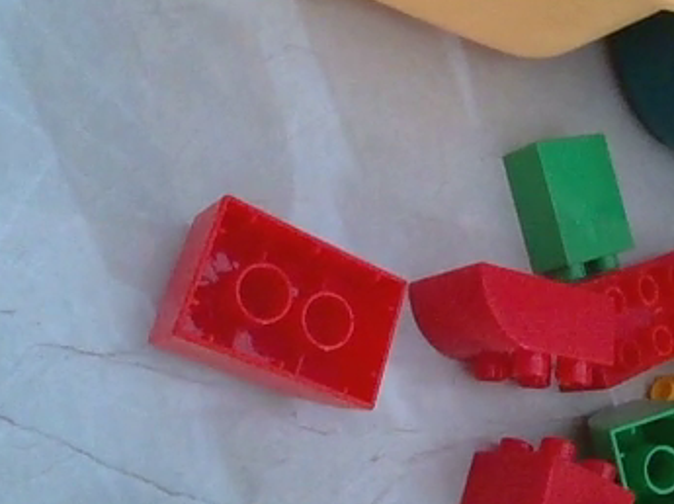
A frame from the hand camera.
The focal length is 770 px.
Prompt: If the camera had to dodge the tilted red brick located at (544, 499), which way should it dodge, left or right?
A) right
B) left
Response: B) left

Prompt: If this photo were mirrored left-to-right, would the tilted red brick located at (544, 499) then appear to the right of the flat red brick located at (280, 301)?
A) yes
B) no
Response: B) no

